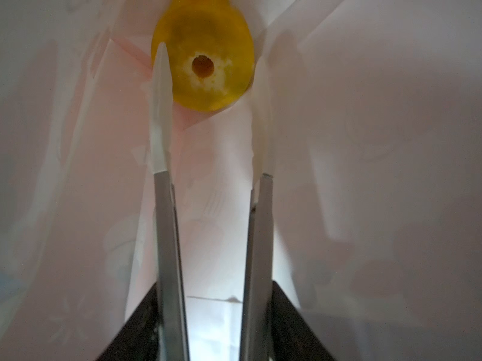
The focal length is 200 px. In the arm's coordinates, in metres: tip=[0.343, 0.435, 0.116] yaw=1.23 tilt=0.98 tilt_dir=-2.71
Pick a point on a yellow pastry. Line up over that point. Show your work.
Yellow pastry: pixel (201, 29)
Spot straight below the gripper: (211, 290)
Error right in the image ≈ -0.019 m
Error up in the image ≈ 0.149 m
Image right, in the arm's axes = (cos(yaw), sin(yaw)) = (cos(1.23), sin(1.23)) = (0.334, 0.942)
Image up, in the arm's axes = (-sin(yaw), cos(yaw)) = (-0.942, 0.334)
Move = error right × image right + error up × image up = -0.019 × (0.334, 0.942) + 0.149 × (-0.942, 0.334) = (-0.147, 0.032) m
Target = tip + move = (0.343, 0.435) + (-0.147, 0.032) = (0.196, 0.467) m
Distance to move = √((-0.147)² + 0.032²) = 0.150 m
Lined up already (within 0.02 m)? 0.150 ≥ 0.02, so no
